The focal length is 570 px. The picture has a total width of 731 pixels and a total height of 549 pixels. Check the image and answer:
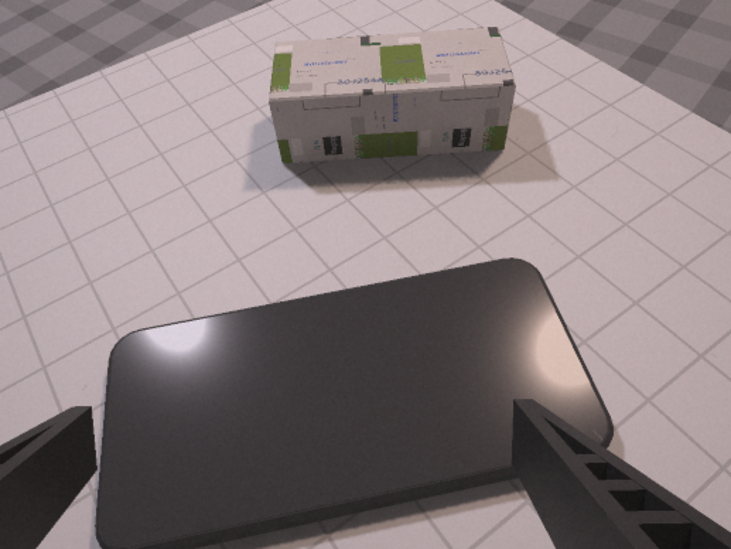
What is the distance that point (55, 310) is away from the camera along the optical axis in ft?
0.657

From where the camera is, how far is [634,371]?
17.7 centimetres

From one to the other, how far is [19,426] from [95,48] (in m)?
0.210

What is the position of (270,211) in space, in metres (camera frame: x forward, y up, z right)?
(0.223, 0.025, -0.037)

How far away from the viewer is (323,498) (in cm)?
15.1

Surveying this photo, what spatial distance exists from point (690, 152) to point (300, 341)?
173 mm

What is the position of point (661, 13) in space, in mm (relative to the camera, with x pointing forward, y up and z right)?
(289, 131, 148)

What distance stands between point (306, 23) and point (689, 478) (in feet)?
0.868

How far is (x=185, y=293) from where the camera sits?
0.202 metres

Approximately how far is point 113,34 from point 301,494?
271mm

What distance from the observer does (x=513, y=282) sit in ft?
0.616

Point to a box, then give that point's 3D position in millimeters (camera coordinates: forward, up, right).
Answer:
(390, 95), at (212, 66, 9)

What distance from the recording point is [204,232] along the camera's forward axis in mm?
218

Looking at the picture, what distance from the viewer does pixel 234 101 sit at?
0.265 metres

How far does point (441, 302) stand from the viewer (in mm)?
185

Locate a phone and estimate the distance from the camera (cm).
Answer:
[330, 405], 16.6 cm
